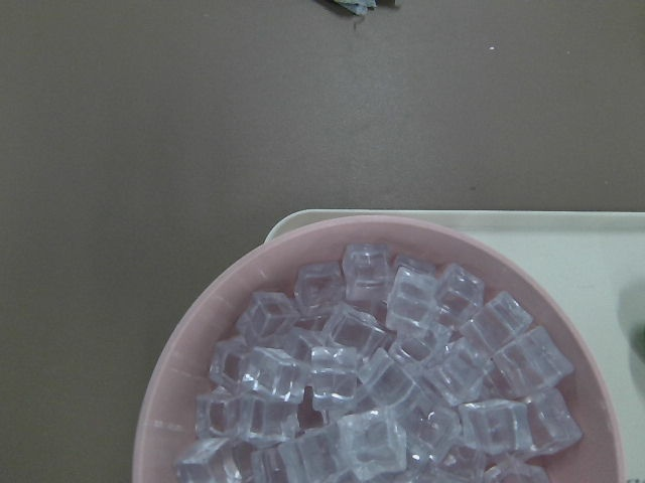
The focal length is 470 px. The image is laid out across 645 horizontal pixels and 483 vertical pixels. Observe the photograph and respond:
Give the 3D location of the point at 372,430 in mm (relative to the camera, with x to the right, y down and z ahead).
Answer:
(22, 85, 207)

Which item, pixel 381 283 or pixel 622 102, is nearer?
pixel 381 283

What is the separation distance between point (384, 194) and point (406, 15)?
157 mm

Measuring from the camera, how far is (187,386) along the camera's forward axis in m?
0.215

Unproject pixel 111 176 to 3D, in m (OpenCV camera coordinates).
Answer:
(-0.147, -0.044, 0.323)

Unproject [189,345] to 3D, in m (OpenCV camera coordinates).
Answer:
(-0.059, 0.047, 0.207)

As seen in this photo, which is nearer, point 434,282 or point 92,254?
point 434,282

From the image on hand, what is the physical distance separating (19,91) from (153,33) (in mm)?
105

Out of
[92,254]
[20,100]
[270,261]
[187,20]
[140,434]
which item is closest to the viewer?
[140,434]

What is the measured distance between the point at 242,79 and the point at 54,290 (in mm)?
196

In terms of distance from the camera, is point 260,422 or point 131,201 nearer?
point 260,422

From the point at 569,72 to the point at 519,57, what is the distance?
0.135 ft

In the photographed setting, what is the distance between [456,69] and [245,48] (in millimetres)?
164

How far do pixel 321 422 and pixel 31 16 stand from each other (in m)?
0.366

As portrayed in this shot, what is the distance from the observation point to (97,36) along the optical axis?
35.3 cm

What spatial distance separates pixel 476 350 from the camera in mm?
227

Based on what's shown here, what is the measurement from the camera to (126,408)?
28.2 cm

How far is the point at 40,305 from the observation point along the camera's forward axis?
0.296 metres

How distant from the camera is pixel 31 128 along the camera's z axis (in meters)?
0.329

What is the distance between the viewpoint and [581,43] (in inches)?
14.80

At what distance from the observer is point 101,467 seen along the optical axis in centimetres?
27.2

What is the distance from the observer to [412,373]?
0.746ft

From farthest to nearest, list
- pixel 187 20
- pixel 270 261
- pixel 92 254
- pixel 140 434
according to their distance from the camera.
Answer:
pixel 187 20 > pixel 92 254 > pixel 270 261 > pixel 140 434
